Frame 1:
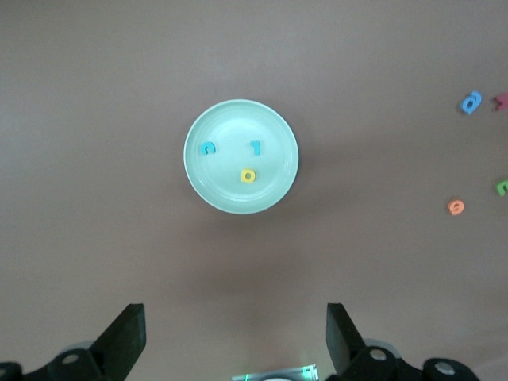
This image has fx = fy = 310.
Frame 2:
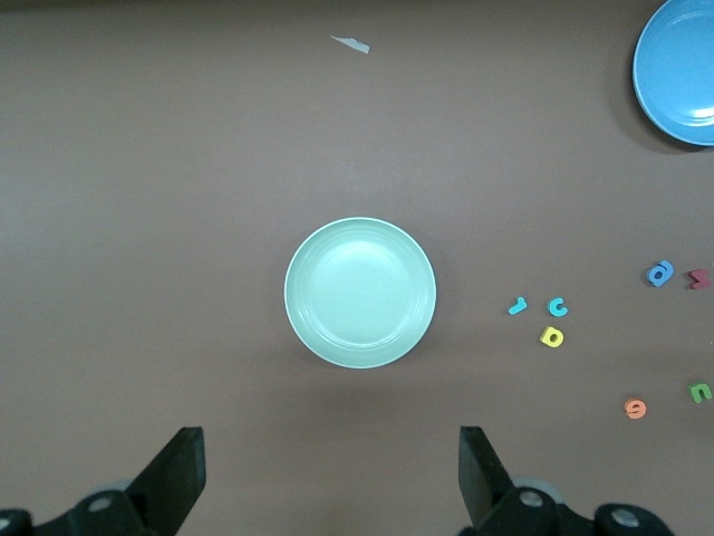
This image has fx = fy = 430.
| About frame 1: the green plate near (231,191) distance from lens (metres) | 0.561 |
